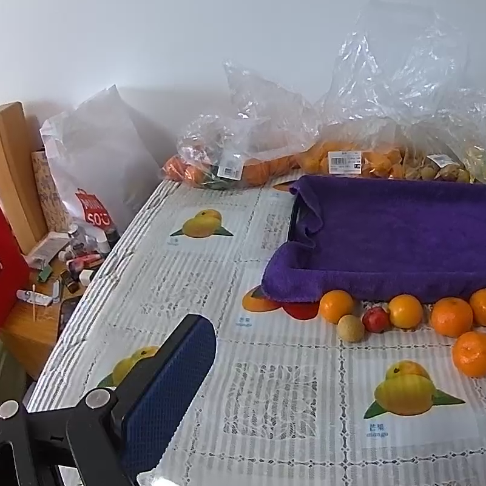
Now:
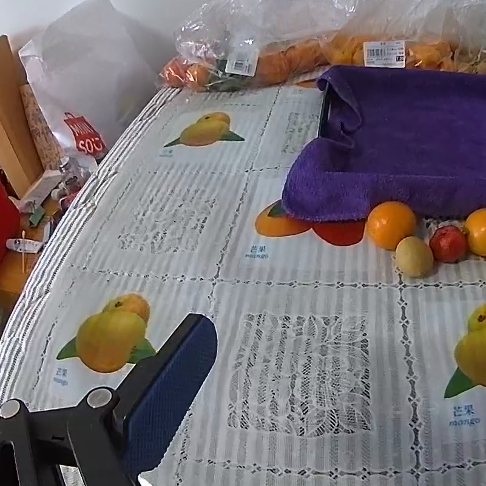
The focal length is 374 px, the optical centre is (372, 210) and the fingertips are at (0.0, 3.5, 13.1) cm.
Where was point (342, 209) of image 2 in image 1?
[303, 294]
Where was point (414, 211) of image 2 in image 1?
[353, 297]
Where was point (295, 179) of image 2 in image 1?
[270, 272]
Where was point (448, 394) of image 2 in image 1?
[366, 416]
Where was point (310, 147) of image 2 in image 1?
[282, 249]
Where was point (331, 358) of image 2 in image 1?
[292, 392]
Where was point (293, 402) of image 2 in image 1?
[266, 417]
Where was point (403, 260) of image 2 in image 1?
[342, 330]
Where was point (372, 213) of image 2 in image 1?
[323, 298]
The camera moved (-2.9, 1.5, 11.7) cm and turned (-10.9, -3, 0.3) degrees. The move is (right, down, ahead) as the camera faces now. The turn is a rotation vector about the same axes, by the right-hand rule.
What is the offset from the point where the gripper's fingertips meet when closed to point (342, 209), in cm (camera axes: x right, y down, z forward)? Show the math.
Match in image 1: (303, 294)
Lens distortion: too large to triangulate
Depth ≈ 26.4 cm
Right of the camera = (x − centre x) × depth / focal length = (342 − 372) × 26.4 / 374 = -2.1 cm
Down from the camera = (y − centre y) × depth / focal length = (209 − 210) × 26.4 / 374 = -0.1 cm
Offset = (right, down, depth) − fingertips = (-2.1, -0.1, 26.4) − (0.0, 3.5, 13.1) = (-2.1, -3.6, 13.3) cm
Would closing now pinch that exact spot? no
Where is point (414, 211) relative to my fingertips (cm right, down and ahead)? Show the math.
Match in image 1: (353, 297)
Lens distortion: small
With the camera's turn undone = (353, 297) rotated by (10.9, 3, -0.3) degrees = (373, 224)
Parallax in x = 373 − 414 = -41 px
Pixels from centre = 373 − 372 = 1 px
Depth = (focal length × move right − pixels from centre × move ahead) / parallax = (374 × (-2.9) − 1 × 11.7) / (-41) = (-1084.6 − 11.7) / (-41) = -1096.3 / (-41) = 26.7 cm
Right of the camera = (x − centre x) × depth / focal length = (414 − 372) × 26.7 / 374 = 3.0 cm
Down from the camera = (y − centre y) × depth / focal length = (211 − 210) × 26.7 / 374 = 0.1 cm
Offset = (right, down, depth) − fingertips = (3.0, 0.1, 26.7) − (0.0, 3.5, 13.1) = (3.0, -3.4, 13.6) cm
Would closing now pinch that exact spot? no
